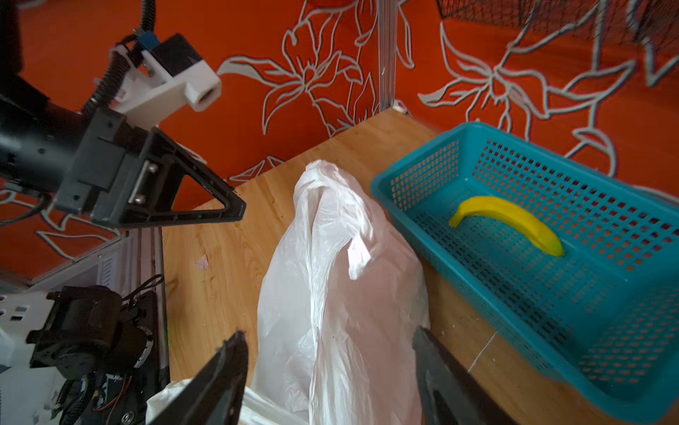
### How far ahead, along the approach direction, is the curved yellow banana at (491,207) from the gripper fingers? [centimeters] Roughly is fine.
about 30 cm

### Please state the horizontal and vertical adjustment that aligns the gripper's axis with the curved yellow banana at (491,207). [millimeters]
right 283 mm / down 101 mm

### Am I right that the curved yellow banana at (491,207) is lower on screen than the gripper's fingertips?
no

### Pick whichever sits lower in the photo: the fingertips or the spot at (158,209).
the fingertips

